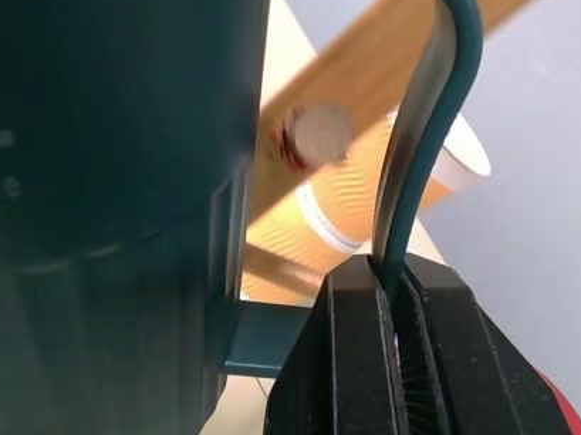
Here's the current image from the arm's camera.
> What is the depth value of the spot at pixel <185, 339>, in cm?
8.3 centimeters
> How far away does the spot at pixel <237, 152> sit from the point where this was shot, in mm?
77 millimeters
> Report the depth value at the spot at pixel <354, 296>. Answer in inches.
2.9 inches
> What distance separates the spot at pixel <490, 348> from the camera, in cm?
6.5 centimeters
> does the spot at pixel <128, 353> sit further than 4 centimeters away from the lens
yes
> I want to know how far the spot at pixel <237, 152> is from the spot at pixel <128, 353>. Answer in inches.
1.2 inches
